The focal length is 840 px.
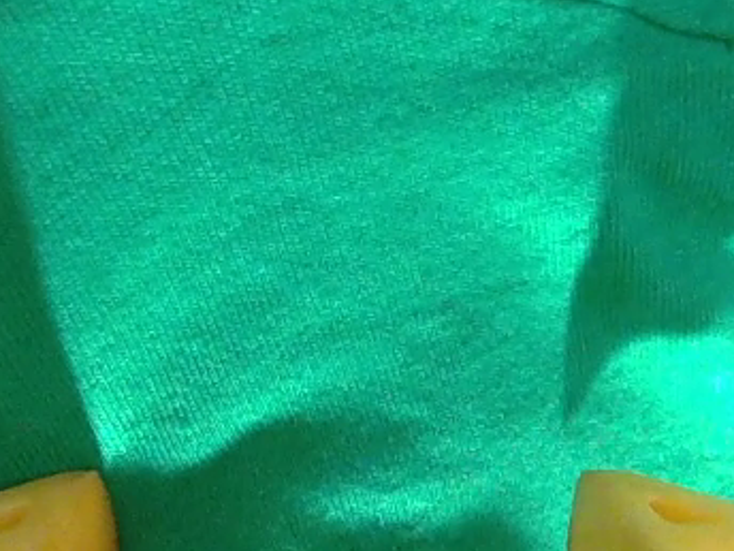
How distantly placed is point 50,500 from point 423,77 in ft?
0.186

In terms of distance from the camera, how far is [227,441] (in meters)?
0.089

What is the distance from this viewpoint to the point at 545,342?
99 millimetres

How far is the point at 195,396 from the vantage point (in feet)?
0.278

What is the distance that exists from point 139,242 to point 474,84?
3.9cm

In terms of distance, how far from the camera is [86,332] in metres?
0.081

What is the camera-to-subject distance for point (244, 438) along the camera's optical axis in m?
0.090

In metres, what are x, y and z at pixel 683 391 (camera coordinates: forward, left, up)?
(0.105, -0.038, -0.014)

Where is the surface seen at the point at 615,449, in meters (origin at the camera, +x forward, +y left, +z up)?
(0.104, -0.030, -0.021)

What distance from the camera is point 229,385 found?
0.086 metres

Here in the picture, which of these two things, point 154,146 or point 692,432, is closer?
point 154,146

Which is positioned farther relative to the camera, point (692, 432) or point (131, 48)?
point (692, 432)

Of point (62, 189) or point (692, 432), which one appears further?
point (692, 432)

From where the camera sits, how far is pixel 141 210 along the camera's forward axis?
8.1 centimetres

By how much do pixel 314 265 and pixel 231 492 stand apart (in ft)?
0.085

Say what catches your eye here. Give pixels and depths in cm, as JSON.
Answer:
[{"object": "shirt", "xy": [346, 184], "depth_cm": 8.7}]

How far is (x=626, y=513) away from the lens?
82 mm
